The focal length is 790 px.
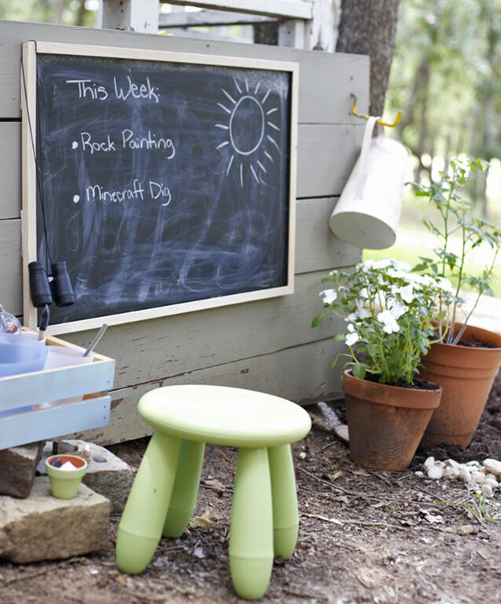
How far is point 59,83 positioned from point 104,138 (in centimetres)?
25

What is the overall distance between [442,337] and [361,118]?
112 cm

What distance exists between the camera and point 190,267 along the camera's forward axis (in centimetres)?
312

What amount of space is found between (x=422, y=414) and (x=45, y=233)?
5.43 feet

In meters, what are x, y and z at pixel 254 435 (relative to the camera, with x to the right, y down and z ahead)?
(0.01, 0.35, 2.08)

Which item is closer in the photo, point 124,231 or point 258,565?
point 258,565

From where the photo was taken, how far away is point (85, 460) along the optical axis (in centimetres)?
239

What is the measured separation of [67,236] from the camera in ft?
8.78

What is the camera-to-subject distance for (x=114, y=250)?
2.84m

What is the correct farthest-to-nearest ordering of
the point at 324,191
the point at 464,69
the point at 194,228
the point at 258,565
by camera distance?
the point at 464,69 > the point at 324,191 > the point at 194,228 > the point at 258,565

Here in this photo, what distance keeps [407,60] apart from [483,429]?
1582 centimetres

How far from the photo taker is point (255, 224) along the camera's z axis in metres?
3.35

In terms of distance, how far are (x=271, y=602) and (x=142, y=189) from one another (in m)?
1.49

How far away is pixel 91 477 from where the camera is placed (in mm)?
2476

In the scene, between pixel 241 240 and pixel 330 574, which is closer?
pixel 330 574

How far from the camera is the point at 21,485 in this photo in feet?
7.13

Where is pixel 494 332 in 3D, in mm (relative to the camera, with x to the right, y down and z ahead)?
(1133, 144, 3671)

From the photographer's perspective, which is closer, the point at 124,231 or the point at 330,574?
the point at 330,574

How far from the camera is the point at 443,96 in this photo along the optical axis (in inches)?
799

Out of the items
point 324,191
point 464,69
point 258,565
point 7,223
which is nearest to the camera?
point 258,565

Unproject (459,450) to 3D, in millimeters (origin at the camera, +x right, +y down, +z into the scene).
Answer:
(920, 655, 3483)

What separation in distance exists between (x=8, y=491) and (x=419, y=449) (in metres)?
2.01

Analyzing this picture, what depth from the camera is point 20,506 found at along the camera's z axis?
7.00ft
